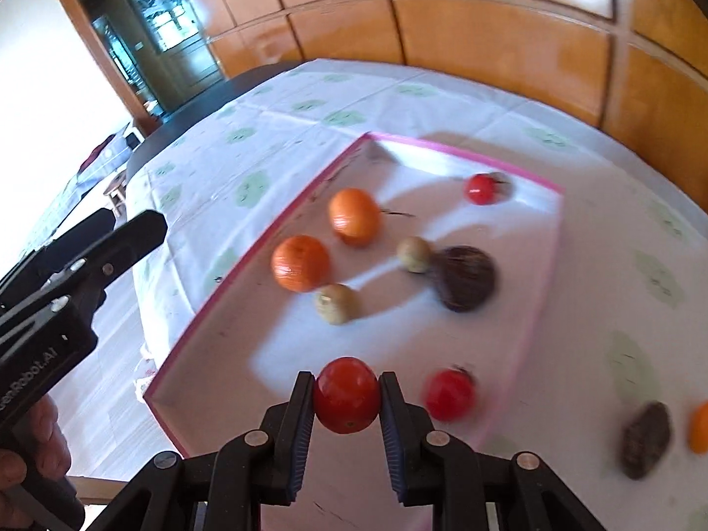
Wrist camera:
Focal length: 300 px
Q1. If every pixel's x were replaced by width minus x, which side would the dark fruit located at (463, 272) land on, right or left?
A1. left

Q2. If you average the pixel positions of the dark fruit located at (463, 272) and the small orange located at (301, 261), is the result to the right or left of the small orange located at (301, 261)?
A2. right

Q3. To fix the centring error on the tray located at (238, 359), should the camera be rotated left or right?
A3. left

Q4. Which way should I slide the crop box to centre the tray located at (238, 359), right or left?
A4. left

